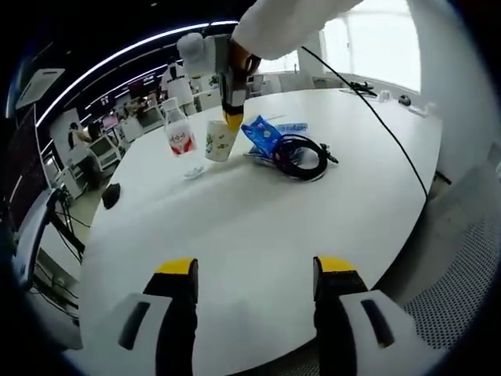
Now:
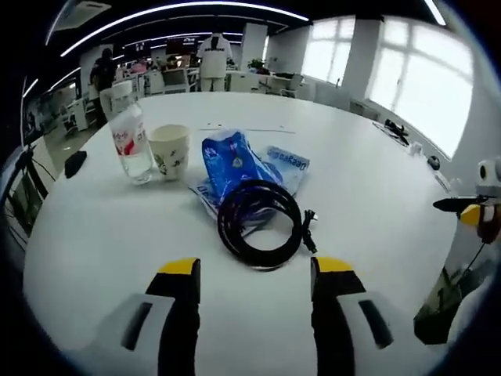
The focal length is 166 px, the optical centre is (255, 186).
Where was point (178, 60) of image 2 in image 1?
[148, 100]
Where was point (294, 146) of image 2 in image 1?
[290, 123]
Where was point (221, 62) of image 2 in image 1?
[186, 88]
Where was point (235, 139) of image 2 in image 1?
[259, 121]
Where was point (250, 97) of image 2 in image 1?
hidden
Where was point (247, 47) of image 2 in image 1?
hidden
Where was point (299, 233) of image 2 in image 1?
[324, 156]
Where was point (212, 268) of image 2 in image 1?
[286, 190]
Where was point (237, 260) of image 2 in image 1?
[298, 181]
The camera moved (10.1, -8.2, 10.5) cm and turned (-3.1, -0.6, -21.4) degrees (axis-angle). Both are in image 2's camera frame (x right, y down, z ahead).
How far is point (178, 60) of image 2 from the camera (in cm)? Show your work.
Same point in image 1: (148, 100)
Lens distortion: too large to triangulate
Depth ≈ 167.0 cm
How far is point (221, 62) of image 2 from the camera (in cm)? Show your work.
Same point in image 1: (186, 88)
Lens distortion: too large to triangulate
Depth ≈ 196.3 cm
